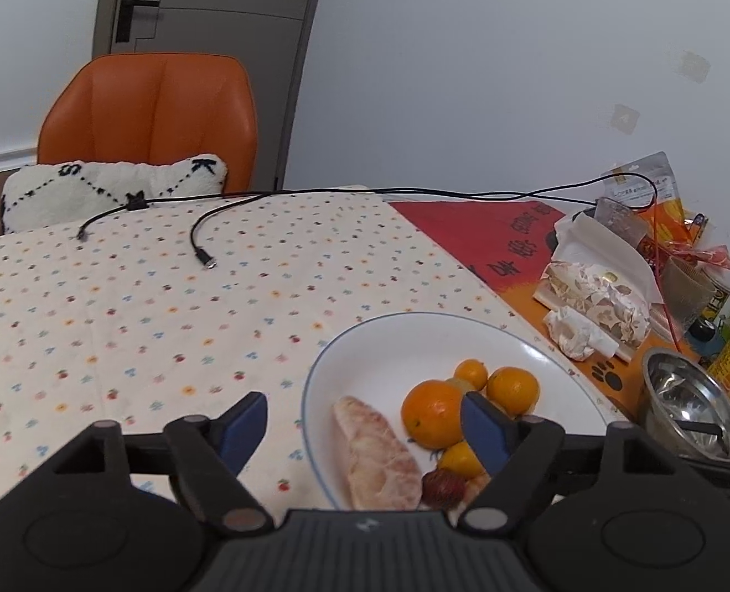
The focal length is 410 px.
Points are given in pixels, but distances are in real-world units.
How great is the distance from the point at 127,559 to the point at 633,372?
18.34 inches

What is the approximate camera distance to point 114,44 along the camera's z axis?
1065mm

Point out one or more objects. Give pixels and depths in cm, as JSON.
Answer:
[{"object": "shiny steel bowl", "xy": [691, 408], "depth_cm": 30.0}, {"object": "red-and-orange printed mat", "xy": [481, 242], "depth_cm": 54.4}]

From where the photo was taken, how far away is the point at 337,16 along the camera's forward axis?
1.312 m

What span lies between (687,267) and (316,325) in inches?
20.56

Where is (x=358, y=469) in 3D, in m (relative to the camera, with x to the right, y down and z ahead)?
(-0.003, 0.085, 0.189)

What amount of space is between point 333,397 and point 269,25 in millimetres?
1655

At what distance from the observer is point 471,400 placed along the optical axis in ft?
0.434

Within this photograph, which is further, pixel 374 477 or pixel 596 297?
pixel 596 297

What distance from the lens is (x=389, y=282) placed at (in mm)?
404

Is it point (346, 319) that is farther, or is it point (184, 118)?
point (184, 118)

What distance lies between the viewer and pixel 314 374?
0.750 ft

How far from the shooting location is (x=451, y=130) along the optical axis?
1027 millimetres

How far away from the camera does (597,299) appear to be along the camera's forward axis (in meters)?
0.390

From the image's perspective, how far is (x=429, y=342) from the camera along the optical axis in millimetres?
297

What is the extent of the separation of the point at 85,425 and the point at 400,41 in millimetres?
1281

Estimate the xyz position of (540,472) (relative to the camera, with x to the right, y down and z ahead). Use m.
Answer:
(0.035, 0.036, 0.072)

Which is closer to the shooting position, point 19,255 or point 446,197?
point 19,255
